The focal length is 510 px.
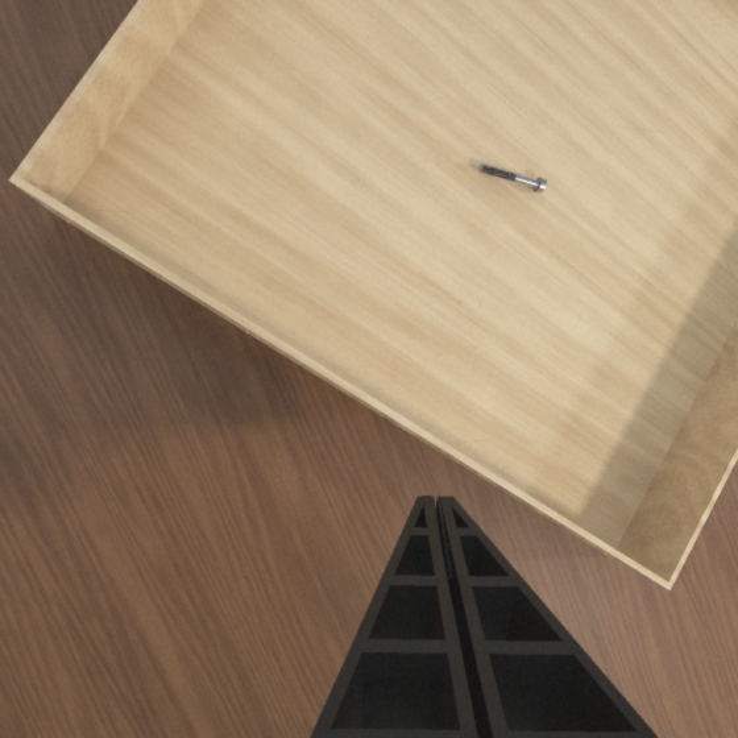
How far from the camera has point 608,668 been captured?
21.9cm

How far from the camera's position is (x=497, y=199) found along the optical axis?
0.194 meters

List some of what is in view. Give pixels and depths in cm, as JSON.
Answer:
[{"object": "tray", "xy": [440, 255], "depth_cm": 18.9}, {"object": "bolt", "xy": [534, 183], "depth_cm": 19.3}]

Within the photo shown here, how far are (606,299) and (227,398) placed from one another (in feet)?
0.508

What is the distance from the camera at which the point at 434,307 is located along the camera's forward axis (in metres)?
0.190

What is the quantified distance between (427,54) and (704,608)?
0.861 feet

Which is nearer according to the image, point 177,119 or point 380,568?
point 177,119

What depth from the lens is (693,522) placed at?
19.1cm

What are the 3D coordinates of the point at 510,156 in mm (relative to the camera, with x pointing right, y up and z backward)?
(54, 82, -195)

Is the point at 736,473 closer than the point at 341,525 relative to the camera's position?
No

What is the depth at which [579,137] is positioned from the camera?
0.202 m

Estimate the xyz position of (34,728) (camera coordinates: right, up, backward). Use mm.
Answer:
(-108, -116, -164)

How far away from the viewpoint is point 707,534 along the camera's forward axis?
229 millimetres

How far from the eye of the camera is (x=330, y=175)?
7.01 inches

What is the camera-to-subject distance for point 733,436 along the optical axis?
0.196m

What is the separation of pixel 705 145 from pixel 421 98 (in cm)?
12.9

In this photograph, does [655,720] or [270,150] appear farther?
[655,720]

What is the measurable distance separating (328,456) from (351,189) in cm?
9.6
